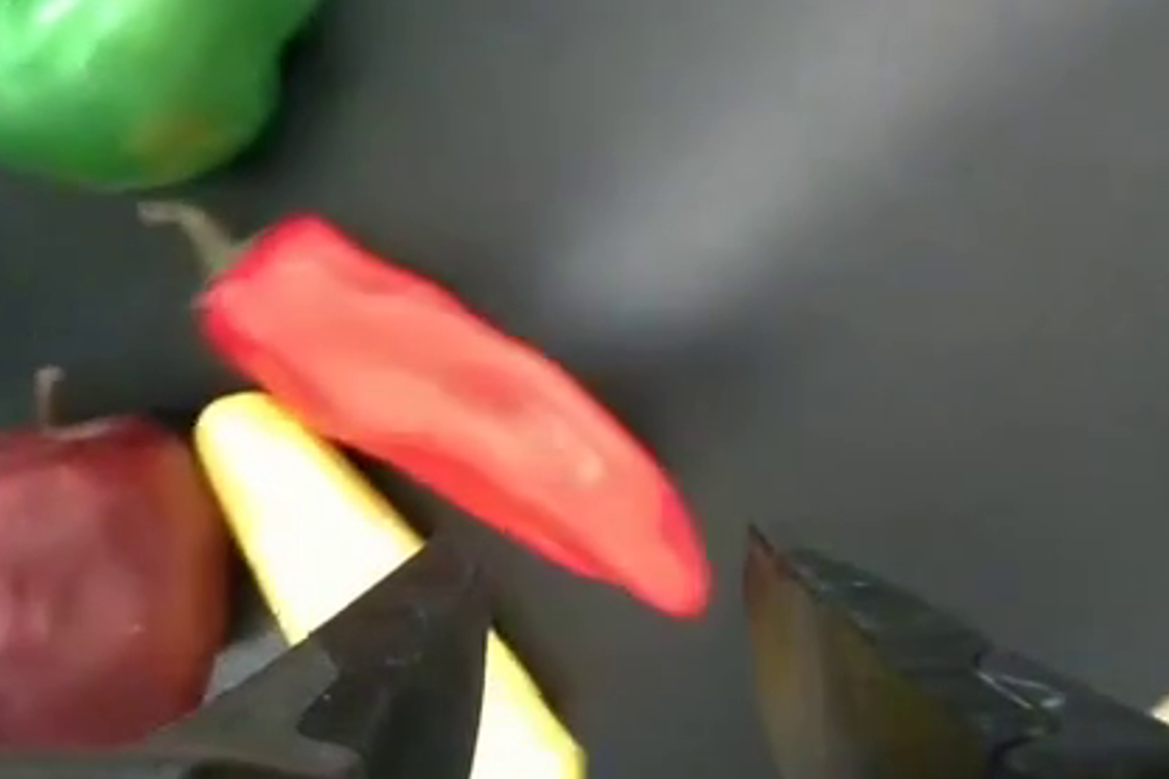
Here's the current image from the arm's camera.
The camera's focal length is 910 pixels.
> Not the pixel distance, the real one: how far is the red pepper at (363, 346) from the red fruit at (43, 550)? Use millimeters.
Somewhere around 70 millimeters.
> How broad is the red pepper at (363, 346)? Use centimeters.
3.6 centimeters wide.
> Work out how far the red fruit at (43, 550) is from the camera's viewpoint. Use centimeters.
Maybe 16.5 centimeters.
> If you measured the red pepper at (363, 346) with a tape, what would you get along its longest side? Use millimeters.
132 millimeters, roughly.
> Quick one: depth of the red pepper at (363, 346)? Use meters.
I'd say 0.187 meters.
